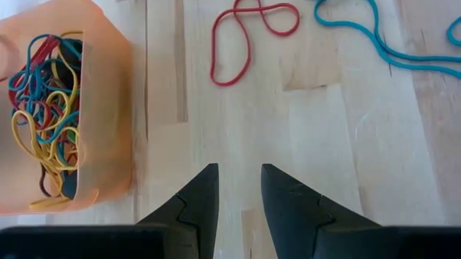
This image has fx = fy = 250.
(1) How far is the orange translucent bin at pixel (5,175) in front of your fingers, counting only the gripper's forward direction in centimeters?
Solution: 11.3 centimeters
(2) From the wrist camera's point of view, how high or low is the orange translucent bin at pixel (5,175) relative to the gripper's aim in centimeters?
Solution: down: 6.7 centimeters
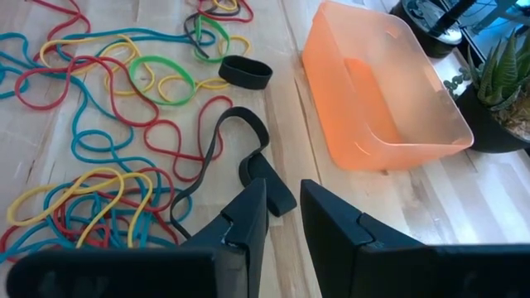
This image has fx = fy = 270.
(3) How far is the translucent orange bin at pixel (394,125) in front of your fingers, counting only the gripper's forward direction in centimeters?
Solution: 22.5 centimeters
